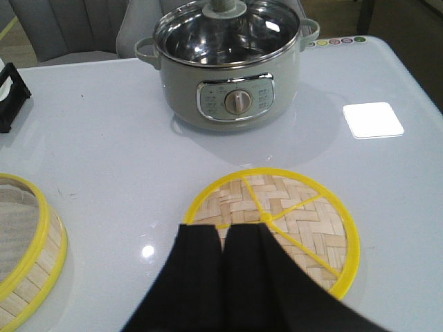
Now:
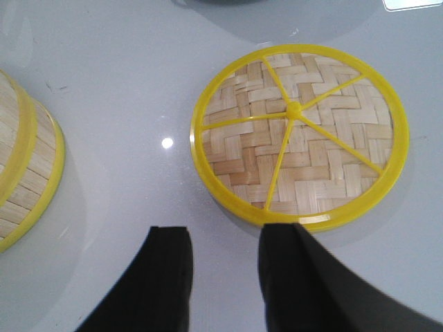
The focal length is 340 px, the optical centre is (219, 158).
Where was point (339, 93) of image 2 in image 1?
[302, 207]
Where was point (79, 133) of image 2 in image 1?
[81, 233]
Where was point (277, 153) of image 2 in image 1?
hidden
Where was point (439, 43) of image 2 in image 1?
[380, 173]
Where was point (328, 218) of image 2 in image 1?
hidden
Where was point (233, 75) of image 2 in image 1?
[218, 190]
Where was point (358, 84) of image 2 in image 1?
[317, 202]
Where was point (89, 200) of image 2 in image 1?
[83, 296]
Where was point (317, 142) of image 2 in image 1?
[285, 247]
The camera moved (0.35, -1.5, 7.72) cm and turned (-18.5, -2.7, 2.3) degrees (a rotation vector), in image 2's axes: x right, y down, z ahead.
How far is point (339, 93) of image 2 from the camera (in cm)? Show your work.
In image 1: (302, 207)
Lens distortion: small
Corrected for the turn = (302, 207) rotated by (18.5, 2.7, -2.3) degrees = (320, 92)
Shift in x = 320 - 339 = -19 px
Pixels from centre = 320 - 219 = 101 px
Depth = (focal length * move right - pixels from centre * move ahead) / shift = (340 * 0.35 - 101 * 7.72) / (-19) = (119 - 779.72) / (-19) = -660.72 / (-19) = 34.8 cm
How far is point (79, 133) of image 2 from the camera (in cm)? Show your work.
In image 1: (81, 233)
Lens distortion: small
Corrected for the turn = (81, 233) rotated by (18.5, 2.7, -2.3) degrees = (103, 127)
Shift in x = 103 - 79 = 24 px
Pixels from centre = 103 - 219 = -116 px
Depth = (focal length * move right - pixels from centre * move ahead) / shift = (340 * 0.35 - (-116) * 7.72) / 24 = (119 - (-895.52)) / 24 = 1014.52 / 24 = 42.3 cm
